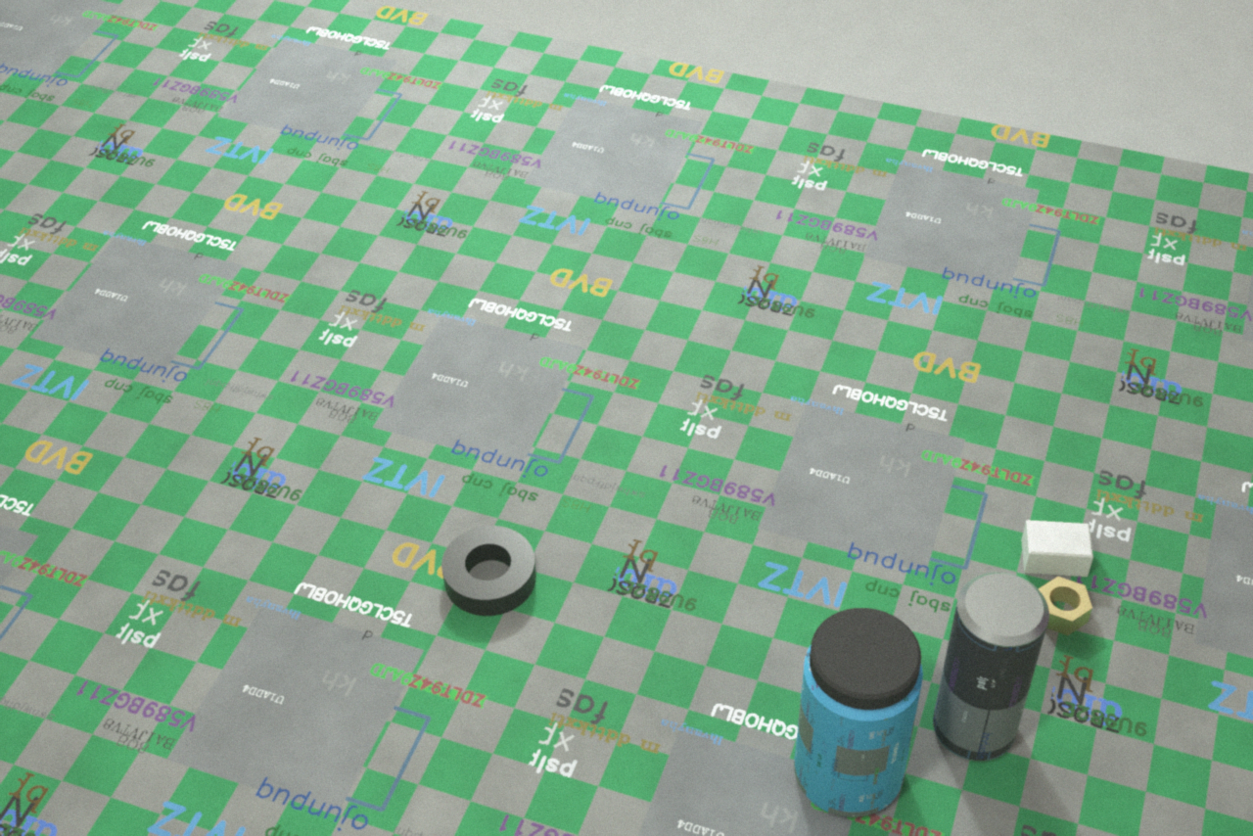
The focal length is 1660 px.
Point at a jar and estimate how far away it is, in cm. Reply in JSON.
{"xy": [857, 711], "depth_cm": 93.8}
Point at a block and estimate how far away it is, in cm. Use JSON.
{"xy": [1056, 548], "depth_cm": 113.2}
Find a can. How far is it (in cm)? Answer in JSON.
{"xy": [989, 665], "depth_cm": 96.8}
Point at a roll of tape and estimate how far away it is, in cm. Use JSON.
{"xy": [496, 589], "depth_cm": 112.5}
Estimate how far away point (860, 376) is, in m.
1.28
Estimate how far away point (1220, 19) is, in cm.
281.8
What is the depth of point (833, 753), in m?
0.97
